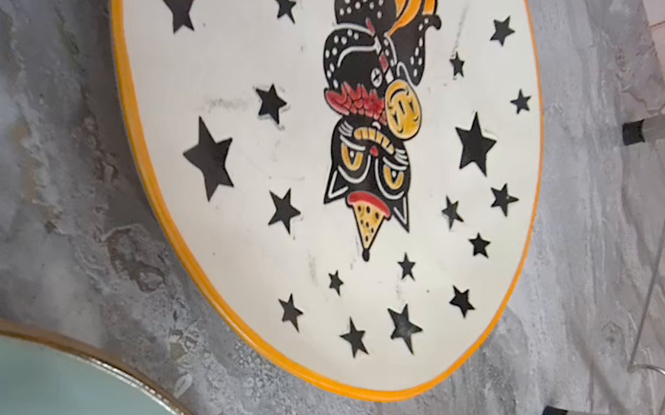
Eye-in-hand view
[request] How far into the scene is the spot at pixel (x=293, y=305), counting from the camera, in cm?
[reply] About 17 cm
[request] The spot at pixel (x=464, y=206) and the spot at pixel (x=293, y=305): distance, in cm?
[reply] About 12 cm
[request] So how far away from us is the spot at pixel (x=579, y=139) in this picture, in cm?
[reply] About 38 cm
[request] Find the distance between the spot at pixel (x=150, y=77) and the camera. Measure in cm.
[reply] About 13 cm
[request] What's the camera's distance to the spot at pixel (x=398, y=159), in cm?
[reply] About 22 cm
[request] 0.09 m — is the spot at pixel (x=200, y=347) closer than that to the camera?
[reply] No
